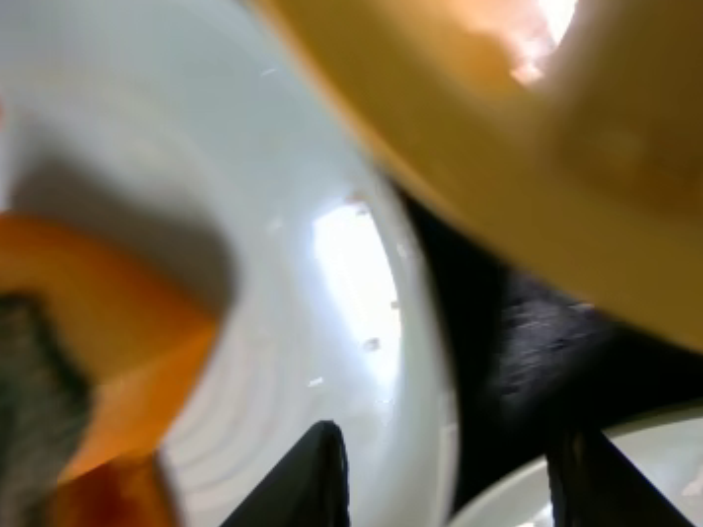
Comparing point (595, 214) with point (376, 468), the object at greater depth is point (376, 468).
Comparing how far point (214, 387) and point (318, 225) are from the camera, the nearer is point (318, 225).
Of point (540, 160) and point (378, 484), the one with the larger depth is point (378, 484).
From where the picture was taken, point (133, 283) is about 13.8 centimetres away.
